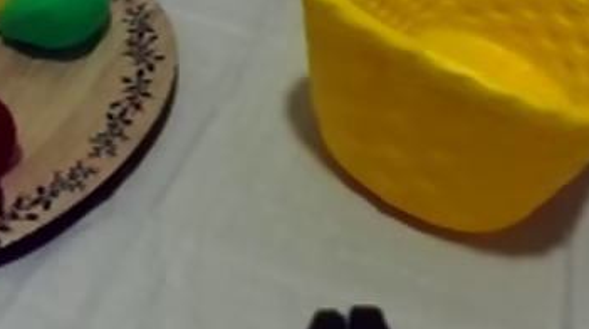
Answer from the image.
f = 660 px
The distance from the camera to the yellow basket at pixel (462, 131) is 277 mm.
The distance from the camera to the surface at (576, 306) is 307 mm.
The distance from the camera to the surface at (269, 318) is 288 mm.
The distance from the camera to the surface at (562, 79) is 430 mm.
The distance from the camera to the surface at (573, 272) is 323 mm.
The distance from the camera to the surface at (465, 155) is 286 mm.
